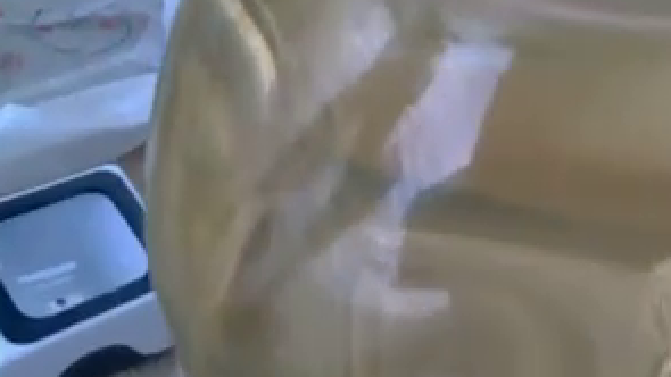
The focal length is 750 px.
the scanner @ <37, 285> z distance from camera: 389 millimetres
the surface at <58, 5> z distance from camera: 619 millimetres
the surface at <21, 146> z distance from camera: 467 millimetres
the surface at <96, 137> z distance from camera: 496 millimetres
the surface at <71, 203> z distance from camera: 425 millimetres
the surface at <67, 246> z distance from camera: 406 millimetres
